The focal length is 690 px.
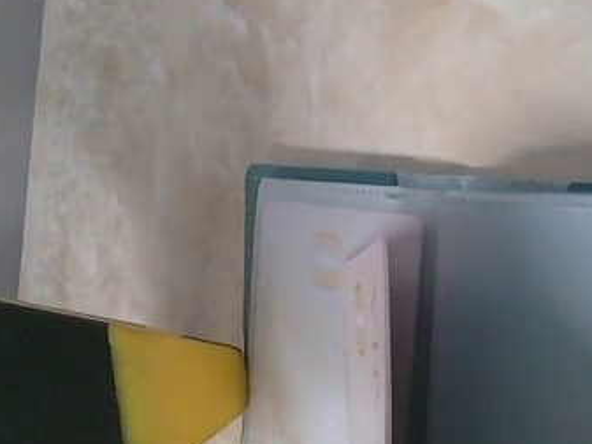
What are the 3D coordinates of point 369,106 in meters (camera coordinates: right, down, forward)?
(0.016, -0.025, 0.151)

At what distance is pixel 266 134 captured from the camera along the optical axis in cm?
19.3

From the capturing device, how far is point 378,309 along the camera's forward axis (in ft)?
0.393

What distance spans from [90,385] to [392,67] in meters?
0.090

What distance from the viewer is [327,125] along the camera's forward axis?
166 mm

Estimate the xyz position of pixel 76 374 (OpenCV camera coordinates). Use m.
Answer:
(-0.044, 0.031, 0.145)

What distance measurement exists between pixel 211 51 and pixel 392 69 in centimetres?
9.7

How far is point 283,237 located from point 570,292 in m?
0.080

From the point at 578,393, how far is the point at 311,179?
3.69 inches

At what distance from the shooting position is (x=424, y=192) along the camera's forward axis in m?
0.123

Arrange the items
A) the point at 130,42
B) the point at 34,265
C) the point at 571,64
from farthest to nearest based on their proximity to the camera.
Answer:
1. the point at 34,265
2. the point at 130,42
3. the point at 571,64

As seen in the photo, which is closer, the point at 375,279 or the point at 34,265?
the point at 375,279

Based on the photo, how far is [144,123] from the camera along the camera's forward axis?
0.281 m

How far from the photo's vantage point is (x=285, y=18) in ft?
0.610

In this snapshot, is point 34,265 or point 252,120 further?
point 34,265

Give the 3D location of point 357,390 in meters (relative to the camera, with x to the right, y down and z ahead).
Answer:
(0.011, 0.031, 0.127)

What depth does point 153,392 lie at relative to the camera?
15.0 centimetres

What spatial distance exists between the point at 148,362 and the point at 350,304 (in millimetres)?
47

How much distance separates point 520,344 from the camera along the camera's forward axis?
0.099 metres

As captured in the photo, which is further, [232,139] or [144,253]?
[144,253]

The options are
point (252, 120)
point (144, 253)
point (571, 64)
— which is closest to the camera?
point (571, 64)

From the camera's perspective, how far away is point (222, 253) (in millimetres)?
215

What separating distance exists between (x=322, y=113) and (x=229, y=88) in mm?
55
